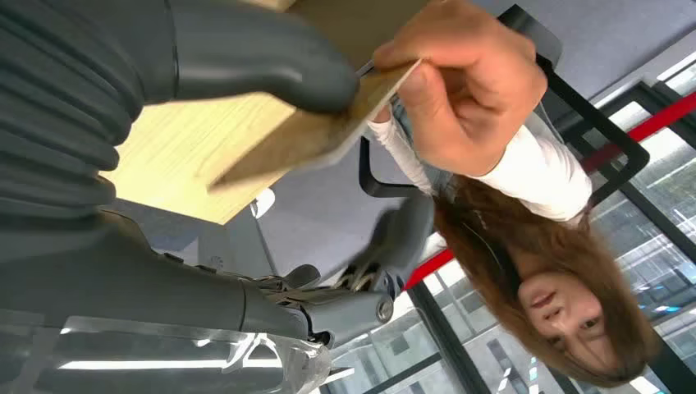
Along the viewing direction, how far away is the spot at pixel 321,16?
I'd estimate 36.0 cm.
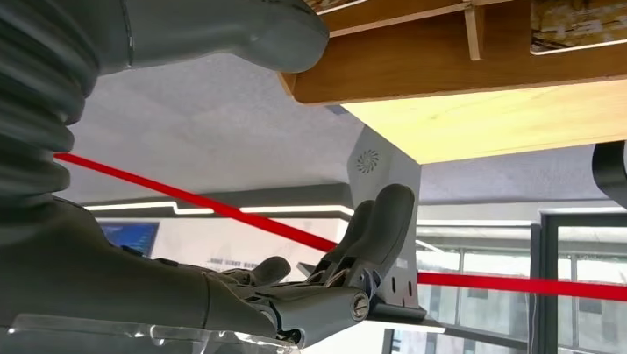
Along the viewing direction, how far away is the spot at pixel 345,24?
I'd estimate 18.0 cm.
